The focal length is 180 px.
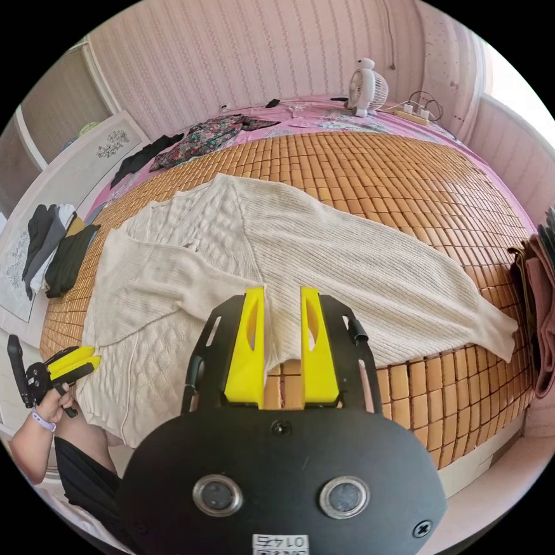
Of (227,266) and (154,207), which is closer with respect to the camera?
(227,266)

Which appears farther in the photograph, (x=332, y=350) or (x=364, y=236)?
(x=364, y=236)

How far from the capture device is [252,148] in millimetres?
477

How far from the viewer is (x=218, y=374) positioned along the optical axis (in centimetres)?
6.3

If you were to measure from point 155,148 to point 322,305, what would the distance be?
1.46m

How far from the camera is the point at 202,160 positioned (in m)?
0.53

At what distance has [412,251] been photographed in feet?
0.67

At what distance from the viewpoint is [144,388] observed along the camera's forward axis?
17.7cm

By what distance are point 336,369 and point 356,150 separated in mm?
525

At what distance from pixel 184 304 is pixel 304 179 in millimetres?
322

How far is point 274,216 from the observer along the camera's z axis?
0.28 meters

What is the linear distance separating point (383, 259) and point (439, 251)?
99 mm

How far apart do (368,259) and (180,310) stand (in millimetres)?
266

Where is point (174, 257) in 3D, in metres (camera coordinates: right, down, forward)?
(-0.181, -0.037, 0.283)

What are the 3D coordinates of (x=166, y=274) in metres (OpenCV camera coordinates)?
(-0.187, -0.008, 0.268)

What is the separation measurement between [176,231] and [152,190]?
38.6 cm

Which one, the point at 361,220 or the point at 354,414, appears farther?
the point at 361,220

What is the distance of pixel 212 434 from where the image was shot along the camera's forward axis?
0.04m

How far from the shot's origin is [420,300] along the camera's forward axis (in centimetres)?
17.0

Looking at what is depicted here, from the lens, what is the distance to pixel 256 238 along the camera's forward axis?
10.12 inches

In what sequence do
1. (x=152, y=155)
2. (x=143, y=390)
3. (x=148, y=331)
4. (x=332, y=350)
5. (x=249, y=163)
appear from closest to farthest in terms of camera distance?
(x=332, y=350)
(x=143, y=390)
(x=148, y=331)
(x=249, y=163)
(x=152, y=155)

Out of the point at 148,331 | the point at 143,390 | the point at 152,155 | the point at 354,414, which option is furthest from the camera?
the point at 152,155

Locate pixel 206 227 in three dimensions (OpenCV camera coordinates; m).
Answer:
(-0.134, -0.096, 0.313)
